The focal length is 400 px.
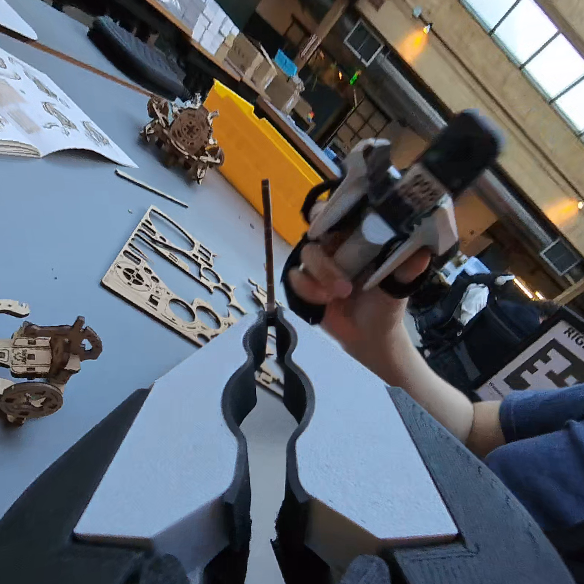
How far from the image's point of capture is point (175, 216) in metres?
0.453

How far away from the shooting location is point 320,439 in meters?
0.078

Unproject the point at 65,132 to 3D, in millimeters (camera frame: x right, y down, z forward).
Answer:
(-204, -138, 372)

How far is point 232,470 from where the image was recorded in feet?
0.232

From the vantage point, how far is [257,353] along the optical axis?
0.125m

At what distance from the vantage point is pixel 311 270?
0.980 ft

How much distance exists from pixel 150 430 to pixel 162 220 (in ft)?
1.224

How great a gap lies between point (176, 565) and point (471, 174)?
1.076ft

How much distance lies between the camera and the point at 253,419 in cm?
28.6

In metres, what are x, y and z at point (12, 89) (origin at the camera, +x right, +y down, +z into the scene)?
(-0.240, -0.168, 0.359)

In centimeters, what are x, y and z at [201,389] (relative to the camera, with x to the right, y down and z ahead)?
(-2.2, 2.4, 9.2)

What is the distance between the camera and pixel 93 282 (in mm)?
270

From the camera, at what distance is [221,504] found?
6.4 cm

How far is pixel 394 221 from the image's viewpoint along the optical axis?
29.8 cm
